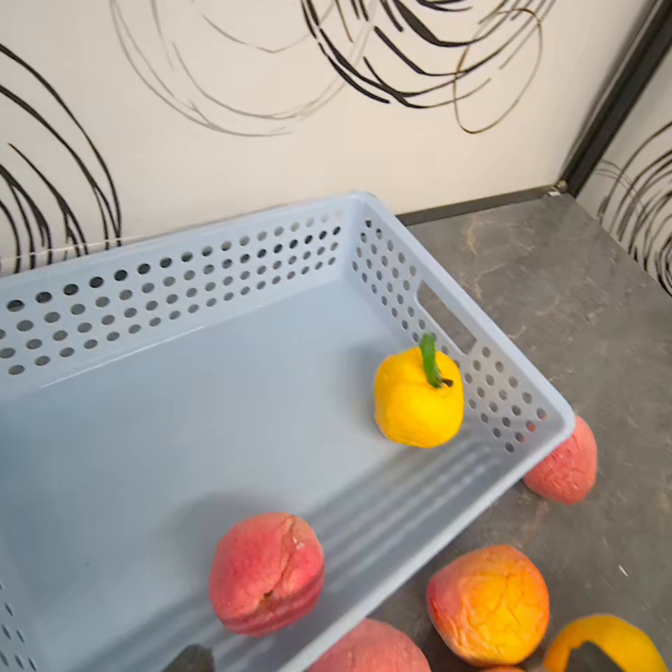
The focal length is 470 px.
Is the red peach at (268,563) too wide to fit between gripper fingers opened all the way to 0.08 meters? Write 1 for yes and 0 for no.
0
What should the robot do to move the basket at (87,409) to where the red peach at (268,563) is? Give the distances along the camera's left/right, up/down and forward/back.
0.140 meters to the right, 0.074 meters down, 0.069 meters back
